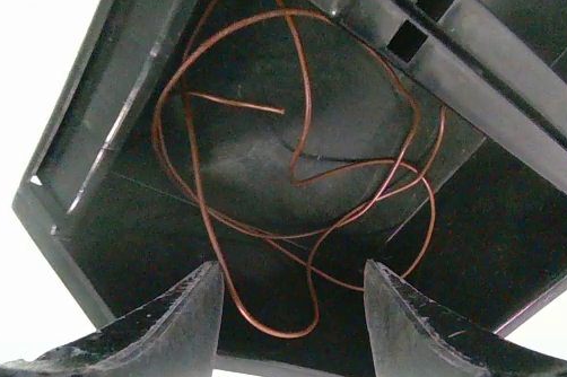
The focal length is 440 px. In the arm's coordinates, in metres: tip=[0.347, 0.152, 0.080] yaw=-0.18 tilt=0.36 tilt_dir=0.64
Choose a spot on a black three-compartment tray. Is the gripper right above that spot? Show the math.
Black three-compartment tray: pixel (534, 204)
Where the gripper would land: (259, 180)
Error right in the picture ~ 0.103 m
Error up in the picture ~ 0.002 m
Picture right, in the arm's axes = (cos(yaw), sin(yaw)) = (cos(-0.18), sin(-0.18)) = (0.984, -0.179)
Picture up, in the arm's axes = (-sin(yaw), cos(yaw)) = (0.179, 0.984)
Move = error right * picture right + error up * picture up = 0.103 * (0.984, -0.179) + 0.002 * (0.179, 0.984) = (0.102, -0.016) m
New position = tip + move = (0.347, 0.152) + (0.102, -0.016) = (0.449, 0.136) m
Length of the move = sqrt(0.102**2 + (-0.016)**2) = 0.103 m
Lined up (within 0.02 m)? 0.103 >= 0.02, so no
